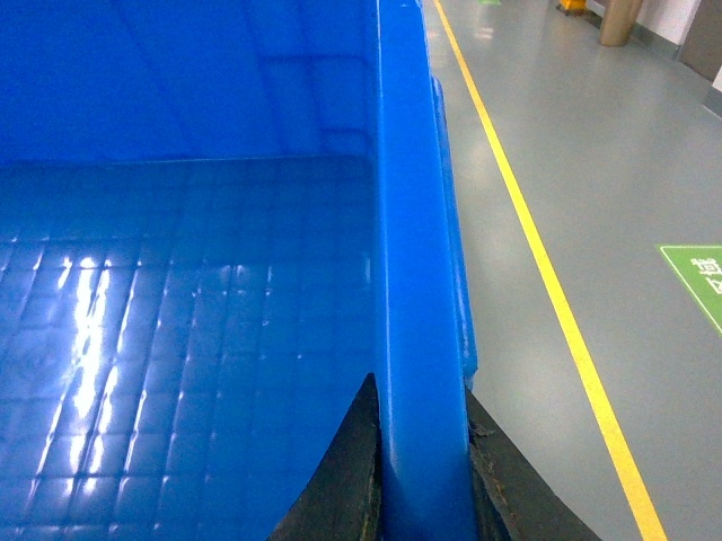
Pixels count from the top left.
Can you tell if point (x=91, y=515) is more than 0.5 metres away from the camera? nope
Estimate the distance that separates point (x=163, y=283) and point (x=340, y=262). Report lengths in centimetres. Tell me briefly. Straight-line distance, point (x=163, y=283) to point (x=340, y=262): 11 centimetres.
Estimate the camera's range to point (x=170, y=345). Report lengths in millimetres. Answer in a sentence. Relative to the camera, point (x=170, y=345) sits at a depth of 264 millimetres.
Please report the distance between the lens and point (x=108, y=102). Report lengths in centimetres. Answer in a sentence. Along the camera's viewing axis, point (x=108, y=102) is 28 centimetres out.
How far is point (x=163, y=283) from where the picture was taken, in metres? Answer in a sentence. The camera sees point (x=163, y=283) at a depth of 0.28 metres.
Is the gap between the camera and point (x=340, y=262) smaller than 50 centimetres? yep
